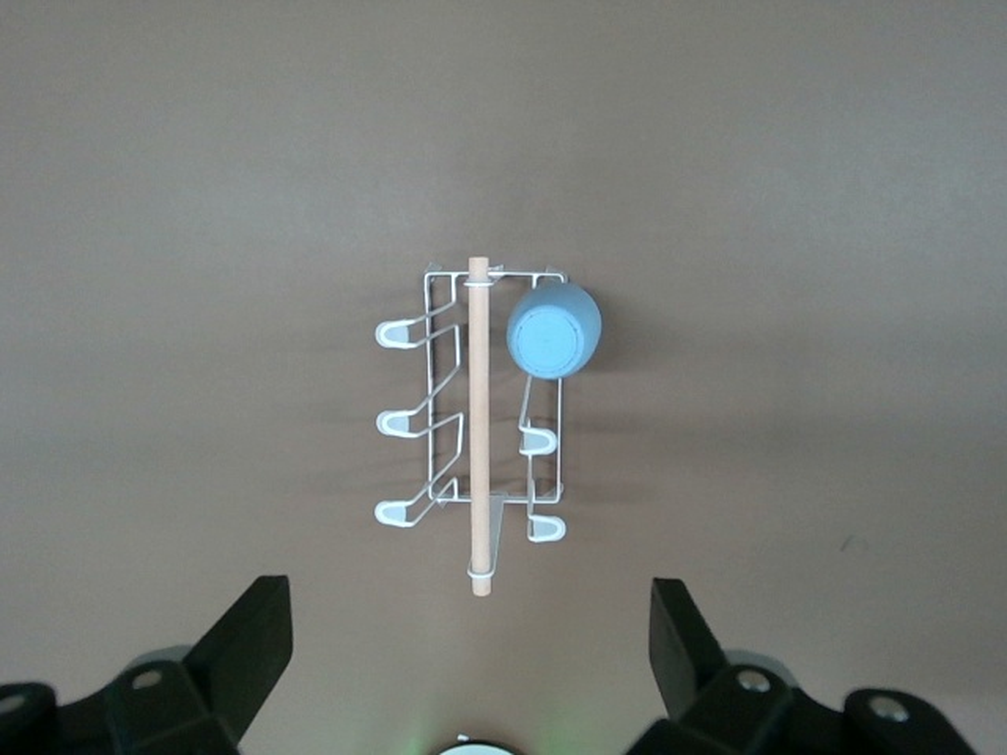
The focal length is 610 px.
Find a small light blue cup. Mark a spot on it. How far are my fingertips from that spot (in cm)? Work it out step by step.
Where the fingertips would meet: pixel (470, 614), depth ≈ 16.4 cm
Small light blue cup: pixel (554, 329), depth ≈ 43.0 cm
Ahead = object depth - fingertip depth = 43.0 - 16.4 = 26.6 cm
Right of the fingertips ≈ 4.3 cm
Down from the fingertips ≈ -10.1 cm
Distance = √(ahead² + right² + down²) = √(26.6² + 4.3² + (-10.1)²) = 28.8 cm
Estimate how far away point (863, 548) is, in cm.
61.5
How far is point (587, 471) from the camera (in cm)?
61.5
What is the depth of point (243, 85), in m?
0.559
